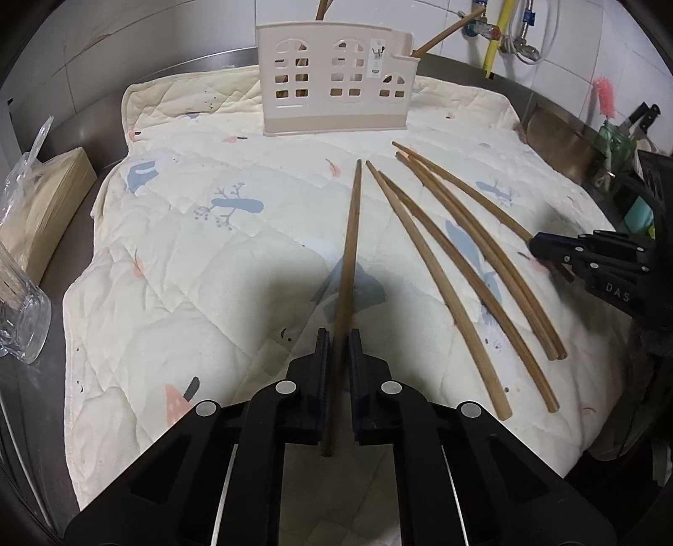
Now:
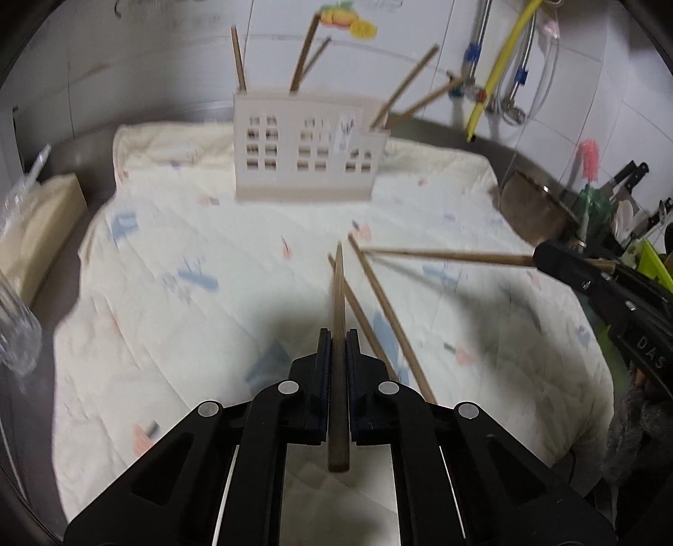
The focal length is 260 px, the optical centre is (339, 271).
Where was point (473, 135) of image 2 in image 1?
[491, 72]
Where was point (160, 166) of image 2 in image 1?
[176, 118]
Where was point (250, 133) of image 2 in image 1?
[278, 62]
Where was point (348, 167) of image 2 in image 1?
[382, 93]
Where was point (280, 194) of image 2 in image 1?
[314, 123]
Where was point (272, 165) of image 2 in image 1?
[304, 93]
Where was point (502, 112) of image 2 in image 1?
[515, 51]
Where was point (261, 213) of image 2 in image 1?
[297, 142]
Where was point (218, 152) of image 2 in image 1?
[240, 96]
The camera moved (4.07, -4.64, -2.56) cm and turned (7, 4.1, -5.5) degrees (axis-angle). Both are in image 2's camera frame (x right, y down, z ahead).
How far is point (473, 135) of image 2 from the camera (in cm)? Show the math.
Same point in image 1: (491, 72)
Lens distortion: too large to triangulate
Estimated depth ≈ 44.6 cm
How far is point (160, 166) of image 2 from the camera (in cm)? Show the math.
Same point in image 1: (176, 118)
Lens distortion: too large to triangulate
Estimated depth ≈ 30.0 cm
